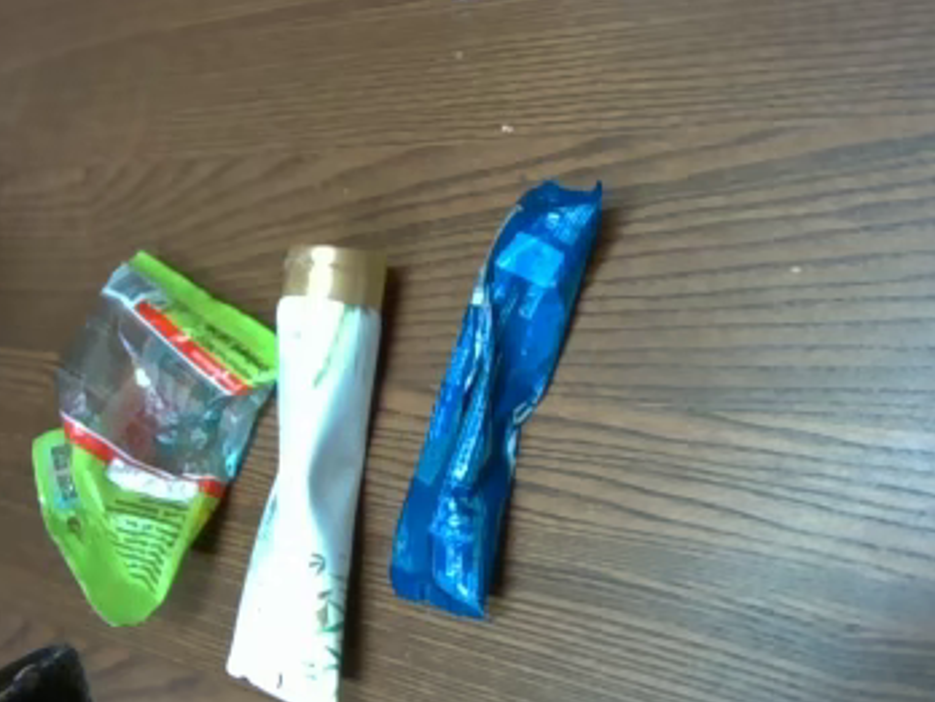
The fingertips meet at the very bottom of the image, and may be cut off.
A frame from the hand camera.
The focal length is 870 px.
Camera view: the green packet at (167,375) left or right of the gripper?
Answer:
left
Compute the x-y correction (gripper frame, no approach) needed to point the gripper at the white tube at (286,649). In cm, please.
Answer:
left 10.3 cm / down 20.8 cm
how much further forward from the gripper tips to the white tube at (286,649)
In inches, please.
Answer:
9.3 in
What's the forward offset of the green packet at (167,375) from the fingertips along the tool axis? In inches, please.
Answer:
13.4 in
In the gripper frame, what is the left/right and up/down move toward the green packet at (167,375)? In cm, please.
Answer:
left 18.0 cm / down 11.7 cm
